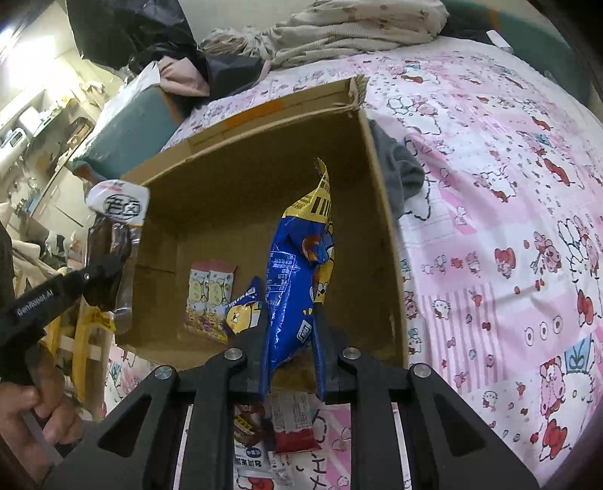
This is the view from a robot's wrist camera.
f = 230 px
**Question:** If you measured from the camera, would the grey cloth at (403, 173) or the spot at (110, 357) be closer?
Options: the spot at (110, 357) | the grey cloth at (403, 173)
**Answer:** the grey cloth at (403, 173)

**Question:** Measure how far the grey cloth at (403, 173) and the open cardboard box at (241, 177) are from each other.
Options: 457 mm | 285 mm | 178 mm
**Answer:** 178 mm

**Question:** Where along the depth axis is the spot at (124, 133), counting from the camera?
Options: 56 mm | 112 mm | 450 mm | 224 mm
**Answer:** 450 mm

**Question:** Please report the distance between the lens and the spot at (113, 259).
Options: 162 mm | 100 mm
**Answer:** 162 mm

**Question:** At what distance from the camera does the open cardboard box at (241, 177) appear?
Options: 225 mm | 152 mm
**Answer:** 225 mm

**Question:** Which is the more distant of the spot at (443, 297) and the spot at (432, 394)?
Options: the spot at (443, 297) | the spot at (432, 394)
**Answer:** the spot at (443, 297)

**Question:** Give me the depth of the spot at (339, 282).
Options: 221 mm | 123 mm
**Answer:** 221 mm

